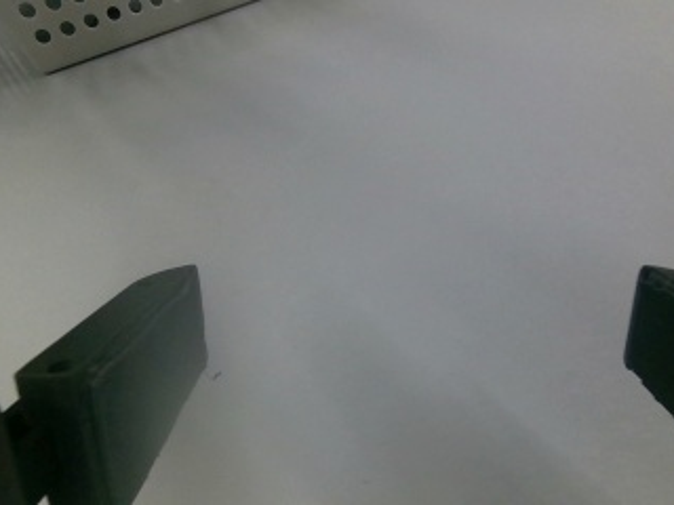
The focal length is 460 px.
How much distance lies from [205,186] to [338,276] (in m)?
0.087

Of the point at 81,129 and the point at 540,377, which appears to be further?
the point at 81,129

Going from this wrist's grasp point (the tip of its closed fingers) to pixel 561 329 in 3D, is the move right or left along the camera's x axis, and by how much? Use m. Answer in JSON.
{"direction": "right", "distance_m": 0.058}

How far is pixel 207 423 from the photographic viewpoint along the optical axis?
14.6 centimetres

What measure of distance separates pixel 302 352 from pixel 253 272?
42mm

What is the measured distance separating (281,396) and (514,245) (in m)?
0.104

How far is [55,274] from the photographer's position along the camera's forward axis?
0.197 m

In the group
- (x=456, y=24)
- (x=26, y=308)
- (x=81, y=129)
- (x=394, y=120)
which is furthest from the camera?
(x=456, y=24)

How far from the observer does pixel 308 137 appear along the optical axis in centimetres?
23.7

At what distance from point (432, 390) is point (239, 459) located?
0.062m

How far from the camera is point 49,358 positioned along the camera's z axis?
0.207ft

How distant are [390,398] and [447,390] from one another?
1.8 cm

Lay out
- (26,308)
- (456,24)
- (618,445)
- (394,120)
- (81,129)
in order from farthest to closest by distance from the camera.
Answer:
1. (456,24)
2. (81,129)
3. (394,120)
4. (26,308)
5. (618,445)

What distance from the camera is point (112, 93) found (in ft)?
0.952

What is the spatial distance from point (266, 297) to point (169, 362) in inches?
3.82

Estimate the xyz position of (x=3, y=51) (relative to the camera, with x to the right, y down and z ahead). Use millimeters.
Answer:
(-239, -145, 347)

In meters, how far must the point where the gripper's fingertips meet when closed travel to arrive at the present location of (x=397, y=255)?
0.068

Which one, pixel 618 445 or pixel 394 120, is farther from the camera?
pixel 394 120

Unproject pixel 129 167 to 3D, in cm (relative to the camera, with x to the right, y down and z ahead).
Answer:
(-10.4, -4.3, 23.8)

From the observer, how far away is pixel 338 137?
0.234 m

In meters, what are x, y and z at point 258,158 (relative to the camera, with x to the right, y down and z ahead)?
(-0.039, -0.046, 0.230)

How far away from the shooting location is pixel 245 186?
0.218 m

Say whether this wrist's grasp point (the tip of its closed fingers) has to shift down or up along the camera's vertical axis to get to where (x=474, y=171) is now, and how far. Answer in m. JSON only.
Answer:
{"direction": "up", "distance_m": 0.043}

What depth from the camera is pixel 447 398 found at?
5.51 inches

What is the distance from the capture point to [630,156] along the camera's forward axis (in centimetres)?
19.8

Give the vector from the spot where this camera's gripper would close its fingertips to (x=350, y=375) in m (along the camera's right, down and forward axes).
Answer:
(-0.013, 0.034, 0.038)

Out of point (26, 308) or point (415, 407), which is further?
point (26, 308)
